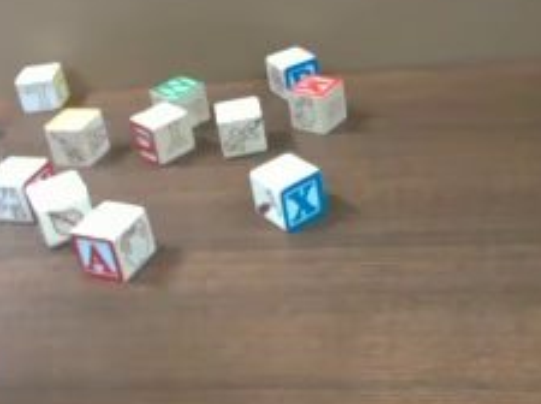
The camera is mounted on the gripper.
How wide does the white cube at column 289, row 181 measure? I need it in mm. 42 mm wide.
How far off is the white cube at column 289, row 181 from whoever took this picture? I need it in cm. I'd say 44.6 cm.
